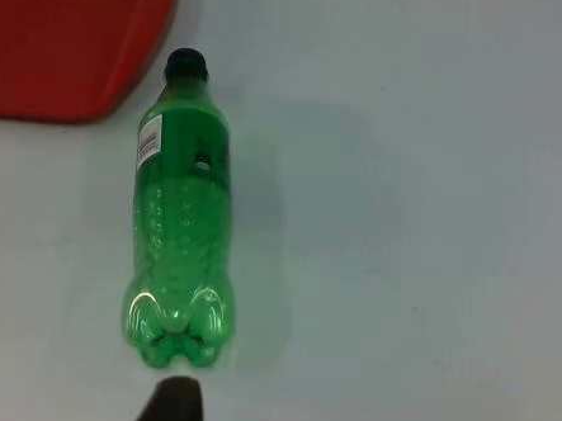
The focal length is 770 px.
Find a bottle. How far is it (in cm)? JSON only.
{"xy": [178, 303], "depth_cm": 40.7}
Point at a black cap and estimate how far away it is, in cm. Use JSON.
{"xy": [185, 62], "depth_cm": 54.6}
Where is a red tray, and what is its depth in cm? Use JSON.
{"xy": [23, 18], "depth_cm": 64.6}
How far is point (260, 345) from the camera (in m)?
0.448
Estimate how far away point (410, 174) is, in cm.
53.1
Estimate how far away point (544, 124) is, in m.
0.559
